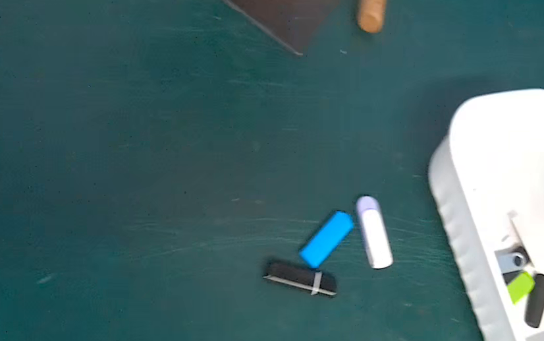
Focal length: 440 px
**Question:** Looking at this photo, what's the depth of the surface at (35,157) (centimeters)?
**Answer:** approximately 35.9 cm

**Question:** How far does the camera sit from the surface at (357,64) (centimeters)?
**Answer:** approximately 42.7 cm

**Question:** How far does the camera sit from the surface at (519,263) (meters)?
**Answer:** approximately 0.375 m

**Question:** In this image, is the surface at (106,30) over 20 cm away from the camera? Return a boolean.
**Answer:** true

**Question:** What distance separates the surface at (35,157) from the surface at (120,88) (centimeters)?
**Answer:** approximately 7.2 cm

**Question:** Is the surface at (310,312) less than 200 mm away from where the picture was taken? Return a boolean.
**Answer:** false

